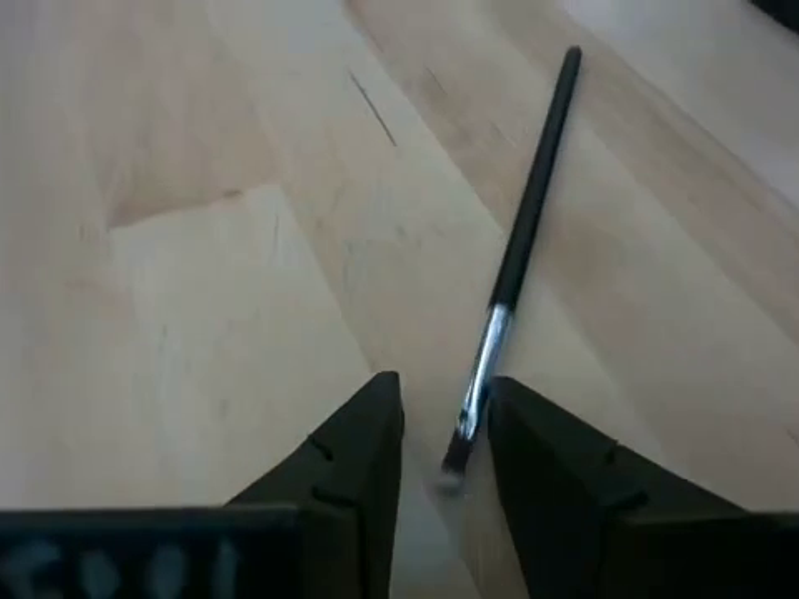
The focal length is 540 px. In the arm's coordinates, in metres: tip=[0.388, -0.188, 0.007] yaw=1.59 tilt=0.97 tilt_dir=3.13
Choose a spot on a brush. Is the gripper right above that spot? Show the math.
Brush: at (530, 217)
Going straight down, the gripper lands at: (449, 398)
Error right in the image ~ 0.019 m
Error up in the image ~ 0.038 m
Image right, in the arm's axes = (cos(yaw), sin(yaw)) = (cos(1.59), sin(1.59)) = (-0.019, 1.000)
Image up, in the arm's axes = (-sin(yaw), cos(yaw)) = (-1.000, -0.019)
Move = error right * image right + error up * image up = 0.019 * (-0.019, 1.000) + 0.038 * (-1.000, -0.019) = (-0.038, 0.018) m
Goal = tip + move = (0.388, -0.188) + (-0.038, 0.018) = (0.350, -0.170) m
Distance to move = sqrt((-0.038)**2 + 0.018**2) = 0.042 m
Lined up (within 0.02 m)? 0.042 >= 0.02, so no
